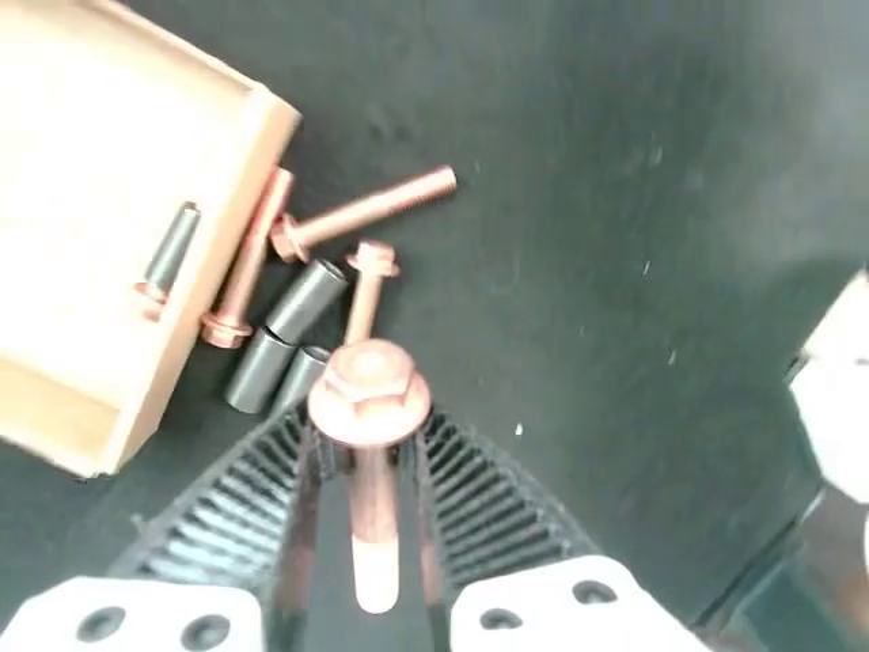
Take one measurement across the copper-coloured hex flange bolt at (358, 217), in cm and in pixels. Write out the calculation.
Real size ≈ 8.3 cm
Endpoints: (273, 244), (455, 188)
Apparent size = √((455 − 273)² + (244 − 188)²) = 190 px
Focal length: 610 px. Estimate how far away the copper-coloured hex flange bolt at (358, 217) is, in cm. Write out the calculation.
Depth = focal length × real size / apparent size = 610 × 8.3 / 190 = 26.6 cm
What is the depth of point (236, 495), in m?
0.10
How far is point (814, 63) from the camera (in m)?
0.24
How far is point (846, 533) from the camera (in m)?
0.25
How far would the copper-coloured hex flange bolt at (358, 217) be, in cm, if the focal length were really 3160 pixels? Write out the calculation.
Depth = focal length × real size / apparent size = 3160 × 8.3 / 190 = 138.0 cm
